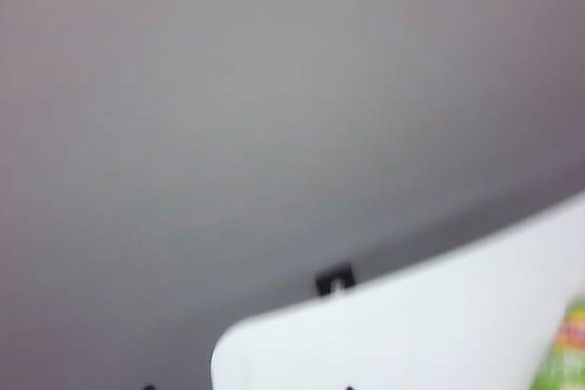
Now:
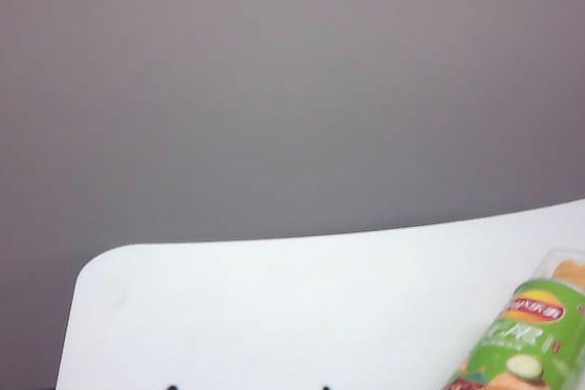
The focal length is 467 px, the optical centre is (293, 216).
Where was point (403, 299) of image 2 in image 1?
[474, 330]
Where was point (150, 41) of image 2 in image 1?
[208, 136]
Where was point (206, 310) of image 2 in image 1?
[315, 374]
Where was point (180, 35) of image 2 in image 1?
[230, 123]
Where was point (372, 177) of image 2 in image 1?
[431, 182]
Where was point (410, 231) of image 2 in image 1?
[470, 257]
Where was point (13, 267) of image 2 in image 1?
[151, 334]
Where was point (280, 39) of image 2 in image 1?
[314, 97]
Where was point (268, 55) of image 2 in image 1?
[307, 113]
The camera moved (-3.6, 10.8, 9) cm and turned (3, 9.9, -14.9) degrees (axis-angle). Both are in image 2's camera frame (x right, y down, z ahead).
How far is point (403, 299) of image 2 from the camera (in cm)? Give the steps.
In image 1: (474, 330)
Lens distortion: small
Corrected for the turn = (474, 330) rotated by (-3, -9.9, 14.9) degrees = (352, 382)
Shift in y = 382 - 299 = 83 px
Pixels from centre = 382 - 216 = 166 px
Depth = (focal length * move down - pixels from centre * move ahead) / shift = (467 * 10.8 - 166 * 9) / 83 = (5043.6 - 1494) / 83 = 3549.6 / 83 = 42.8 cm
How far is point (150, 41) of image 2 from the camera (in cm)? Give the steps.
In image 1: (208, 136)
Lens distortion: small
Corrected for the turn = (208, 136) rotated by (-3, -9.9, 14.9) degrees = (145, 127)
Shift in y = 127 - 41 = 86 px
Pixels from centre = 127 - 216 = -89 px
Depth = (focal length * move down - pixels from centre * move ahead) / shift = (467 * 10.8 - (-89) * 9) / 86 = (5043.6 - (-801)) / 86 = 5844.6 / 86 = 68.0 cm
